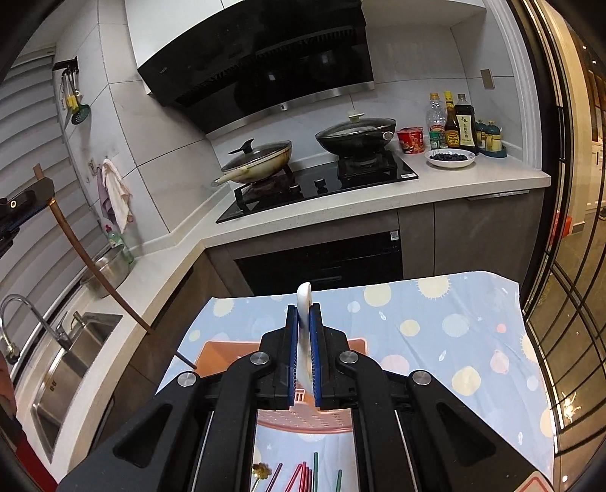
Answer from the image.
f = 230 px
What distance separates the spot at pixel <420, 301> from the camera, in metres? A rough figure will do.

Estimated at 0.37 metres.

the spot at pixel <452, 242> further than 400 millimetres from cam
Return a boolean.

True

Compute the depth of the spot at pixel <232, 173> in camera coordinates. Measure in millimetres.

About 815 millimetres from the camera.

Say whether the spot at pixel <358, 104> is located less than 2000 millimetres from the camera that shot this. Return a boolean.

True

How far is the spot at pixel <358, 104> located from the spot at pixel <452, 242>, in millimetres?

Around 770 millimetres, point to point.

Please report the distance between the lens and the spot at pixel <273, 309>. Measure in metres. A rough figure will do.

Estimated at 0.46 metres.

